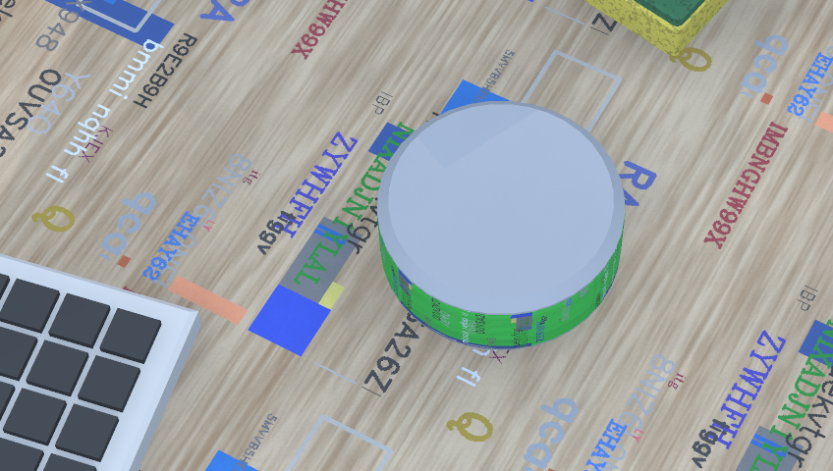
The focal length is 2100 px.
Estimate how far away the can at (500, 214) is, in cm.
74.5
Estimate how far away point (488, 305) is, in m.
0.698
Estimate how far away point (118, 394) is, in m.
0.704
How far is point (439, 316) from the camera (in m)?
0.713
